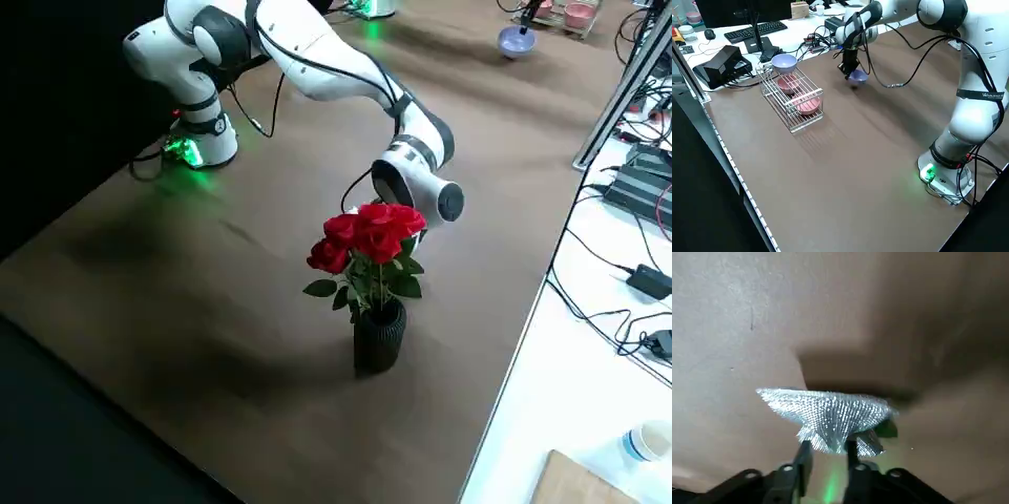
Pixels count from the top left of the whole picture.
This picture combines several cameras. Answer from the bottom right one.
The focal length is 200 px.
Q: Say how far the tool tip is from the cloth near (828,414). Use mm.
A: About 44 mm.
